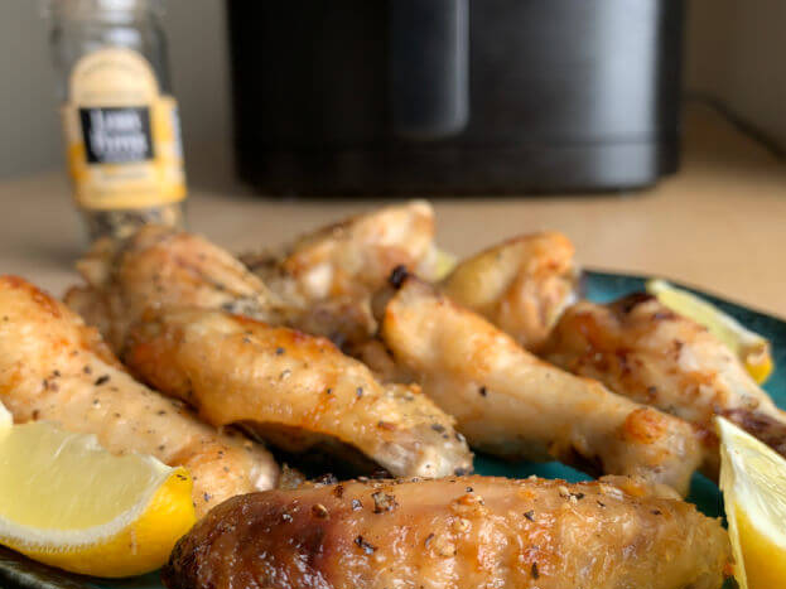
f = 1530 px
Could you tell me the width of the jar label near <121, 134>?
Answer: 1.6 inches
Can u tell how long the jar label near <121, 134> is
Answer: 2.3 inches
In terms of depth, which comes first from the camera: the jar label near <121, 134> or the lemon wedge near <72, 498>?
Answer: The lemon wedge
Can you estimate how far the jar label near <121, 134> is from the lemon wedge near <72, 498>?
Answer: 10.7 inches
